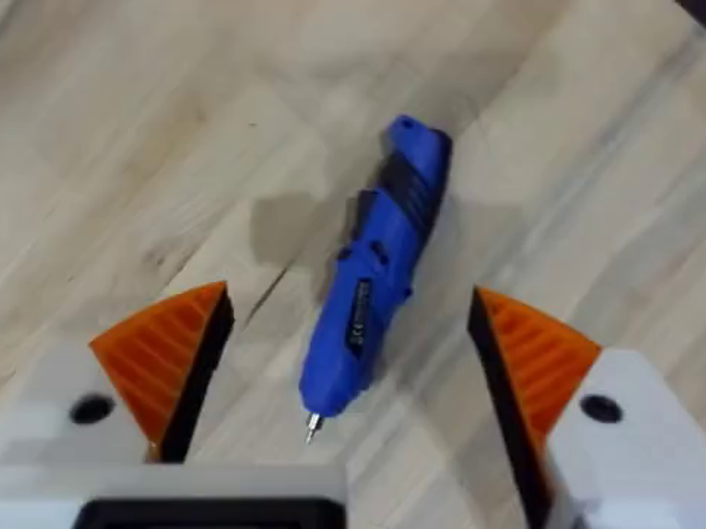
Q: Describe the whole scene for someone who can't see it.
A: A blue and black handheld tool with a thin metal tip lies at an angle on a pale, wood-grained surface. Two gripper fingers with orange ribbed pads and light-coloured mounts reach in from the lower left and lower right. Part of something dark shows in the top right corner.
Q: Checking: how far is pixel (634, 162) from my camera right now?
A: Around 393 millimetres
Q: Please tell me the depth of the blue screwdriver at (369, 294) as seen from the camera.
A: Around 348 millimetres
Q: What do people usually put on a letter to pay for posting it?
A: A postage stamp
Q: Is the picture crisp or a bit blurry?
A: A bit blurry
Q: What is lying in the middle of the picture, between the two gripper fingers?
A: A blue and black screwdriver-like tool
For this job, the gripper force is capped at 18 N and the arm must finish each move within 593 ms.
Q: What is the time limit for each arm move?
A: Each arm move must finish within 593 ms.
